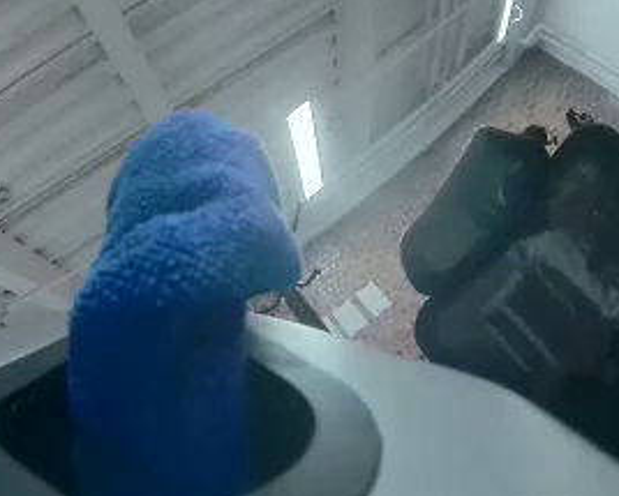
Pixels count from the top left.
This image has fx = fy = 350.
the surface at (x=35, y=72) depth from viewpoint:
1.27m
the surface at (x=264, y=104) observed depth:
2.64m
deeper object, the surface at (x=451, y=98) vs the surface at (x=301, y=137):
the surface at (x=451, y=98)
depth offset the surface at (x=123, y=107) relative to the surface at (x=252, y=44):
-0.30m
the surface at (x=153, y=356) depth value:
0.07m
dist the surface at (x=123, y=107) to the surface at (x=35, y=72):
0.61m
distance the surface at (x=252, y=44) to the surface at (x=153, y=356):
2.49m
